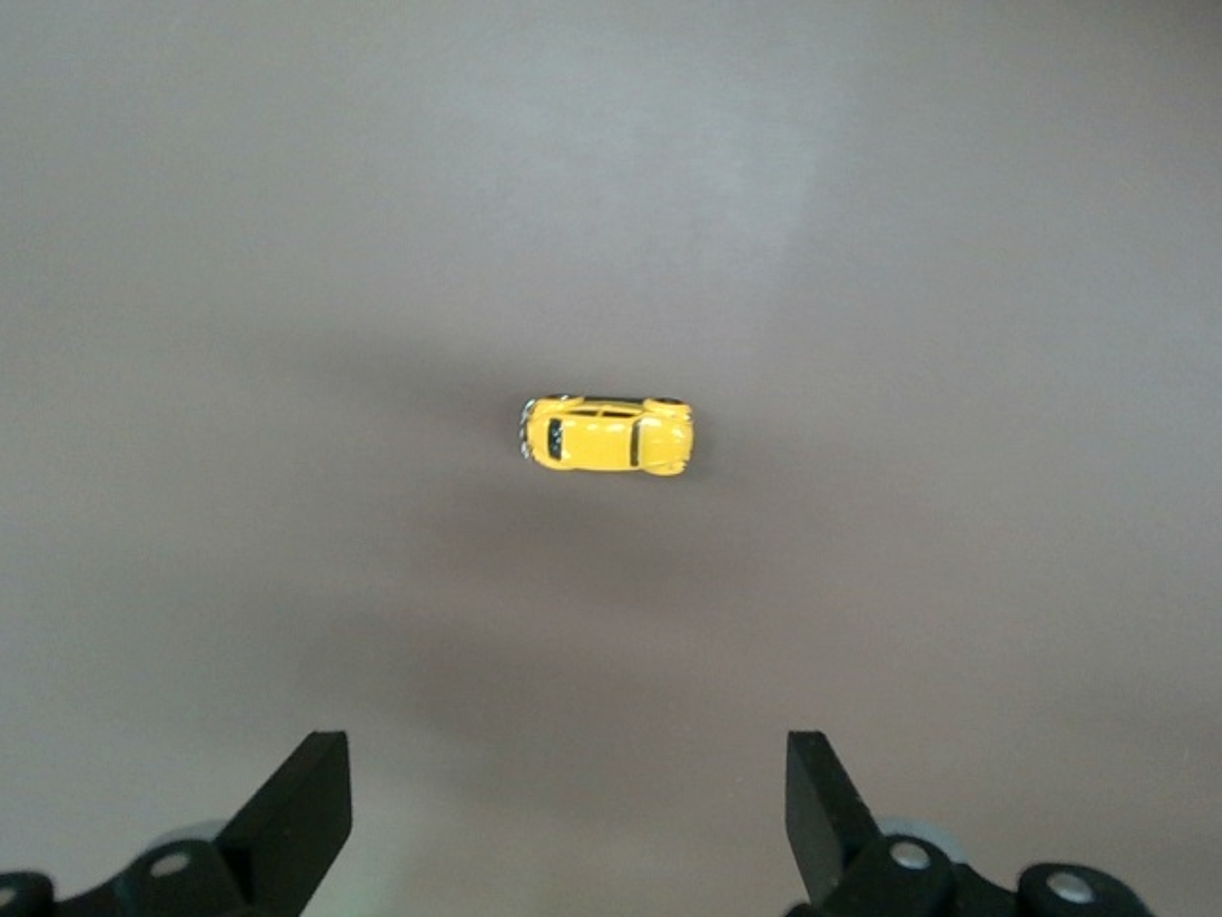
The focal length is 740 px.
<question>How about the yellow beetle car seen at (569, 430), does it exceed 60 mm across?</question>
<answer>No</answer>
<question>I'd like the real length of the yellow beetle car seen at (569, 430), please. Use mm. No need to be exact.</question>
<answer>108 mm</answer>
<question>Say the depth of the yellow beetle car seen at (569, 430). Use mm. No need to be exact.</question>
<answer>450 mm</answer>
